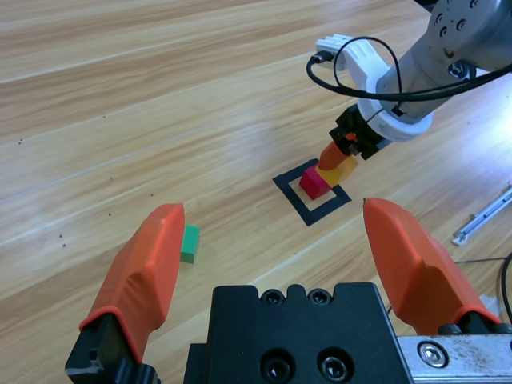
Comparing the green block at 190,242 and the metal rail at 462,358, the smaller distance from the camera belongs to the metal rail.
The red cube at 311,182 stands 47 mm high.
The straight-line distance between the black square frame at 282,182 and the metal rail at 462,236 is 322 mm.
